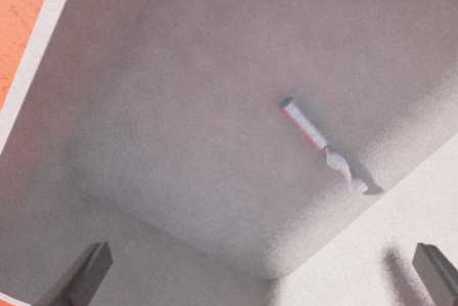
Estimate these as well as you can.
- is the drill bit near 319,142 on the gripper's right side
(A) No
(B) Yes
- (B)
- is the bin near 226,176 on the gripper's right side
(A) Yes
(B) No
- (B)
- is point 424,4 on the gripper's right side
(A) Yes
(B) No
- (A)
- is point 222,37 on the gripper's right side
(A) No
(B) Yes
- (A)
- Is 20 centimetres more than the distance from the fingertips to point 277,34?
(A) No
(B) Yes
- (B)
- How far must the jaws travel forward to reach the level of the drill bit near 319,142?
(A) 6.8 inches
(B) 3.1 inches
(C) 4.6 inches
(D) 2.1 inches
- (B)
